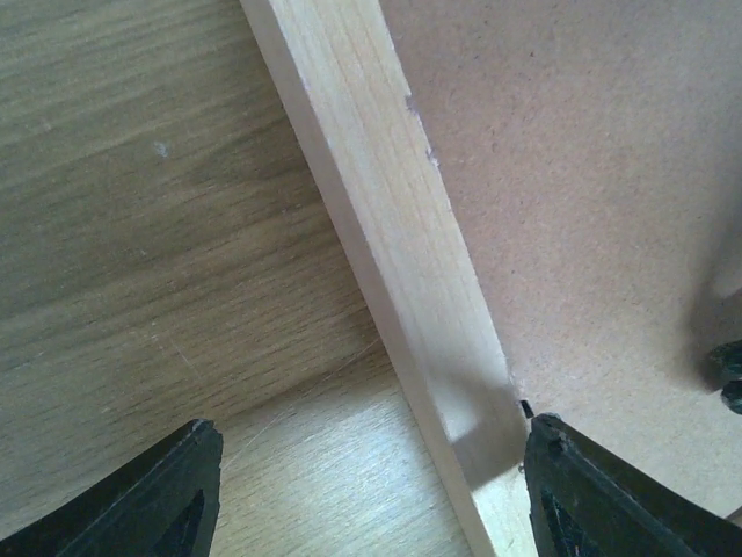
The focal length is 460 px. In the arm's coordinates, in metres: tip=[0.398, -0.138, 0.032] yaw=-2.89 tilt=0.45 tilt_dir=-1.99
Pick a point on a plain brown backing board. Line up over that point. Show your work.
Plain brown backing board: at (583, 121)
Going straight down, the gripper lands at: (351, 413)
Error right in the picture: about 0.049 m
Error up in the picture: about 0.069 m
Picture right, in the arm's axes = (cos(yaw), sin(yaw)) = (cos(-2.89), sin(-2.89)) = (-0.969, -0.249)
Picture up, in the arm's axes = (-sin(yaw), cos(yaw)) = (0.249, -0.969)
Move = error right * picture right + error up * picture up = 0.049 * (-0.969, -0.249) + 0.069 * (0.249, -0.969) = (-0.030, -0.079) m
Target = tip + move = (0.398, -0.138) + (-0.030, -0.079) = (0.368, -0.217) m
Distance to move = sqrt((-0.030)^2 + (-0.079)^2) = 0.085 m
Lined up already (within 0.02 m)? 0.085 >= 0.02, so no
